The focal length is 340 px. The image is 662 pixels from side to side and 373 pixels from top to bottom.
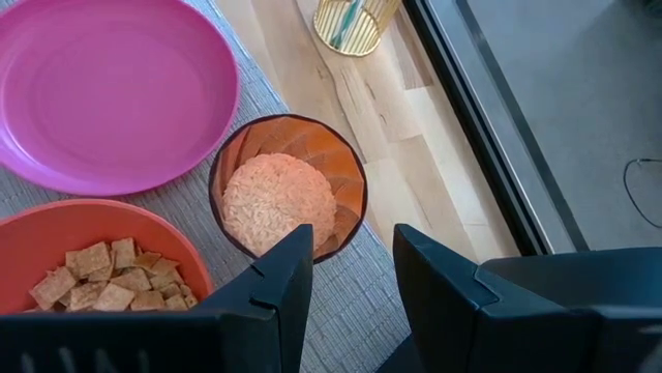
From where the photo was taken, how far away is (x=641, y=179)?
1.658 metres

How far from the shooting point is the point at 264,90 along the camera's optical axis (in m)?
0.334

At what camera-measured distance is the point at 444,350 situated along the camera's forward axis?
7.2cm

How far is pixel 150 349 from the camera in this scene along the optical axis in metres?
0.033

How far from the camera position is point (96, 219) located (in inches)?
8.78

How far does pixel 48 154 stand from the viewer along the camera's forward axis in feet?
0.844

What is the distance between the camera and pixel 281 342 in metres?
0.061

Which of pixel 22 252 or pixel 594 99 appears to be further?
pixel 594 99

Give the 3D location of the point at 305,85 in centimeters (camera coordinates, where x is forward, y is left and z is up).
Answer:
(34.8, 2.3, 10.6)

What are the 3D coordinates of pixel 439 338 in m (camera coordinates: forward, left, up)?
(0.075, -0.025, -0.034)

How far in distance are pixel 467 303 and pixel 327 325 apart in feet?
0.780

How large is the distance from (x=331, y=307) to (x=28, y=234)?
221 mm

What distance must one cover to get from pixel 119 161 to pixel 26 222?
8.2cm

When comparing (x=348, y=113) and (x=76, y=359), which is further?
(x=348, y=113)

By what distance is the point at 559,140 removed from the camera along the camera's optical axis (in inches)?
63.32

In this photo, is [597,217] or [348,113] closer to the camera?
[348,113]

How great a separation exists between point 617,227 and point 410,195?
1737 mm

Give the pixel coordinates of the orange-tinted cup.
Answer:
(284,187)
